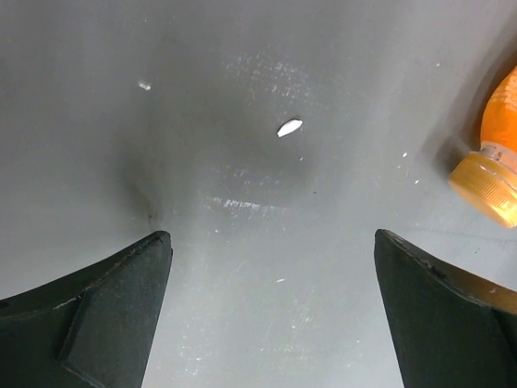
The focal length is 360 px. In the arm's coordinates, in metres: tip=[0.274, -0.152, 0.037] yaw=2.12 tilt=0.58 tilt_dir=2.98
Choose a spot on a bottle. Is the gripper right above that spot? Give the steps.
Bottle: pixel (504, 178)
Where the gripper would land: (251, 213)
Error right in the picture ≈ 0.113 m
Error up in the picture ≈ 0.014 m
Picture right, in the arm's axes = (cos(yaw), sin(yaw)) = (cos(2.12), sin(2.12)) = (-0.522, 0.853)
Picture up, in the arm's axes = (-sin(yaw), cos(yaw)) = (-0.853, -0.522)
Move = error right × picture right + error up × picture up = 0.113 × (-0.522, 0.853) + 0.014 × (-0.853, -0.522) = (-0.071, 0.089) m
Goal = tip + move = (0.274, -0.152) + (-0.071, 0.089) = (0.203, -0.063) m
Distance to move = √((-0.071)² + 0.089²) = 0.114 m
Lined up (within 0.02 m)? 0.114 ≥ 0.02, so no
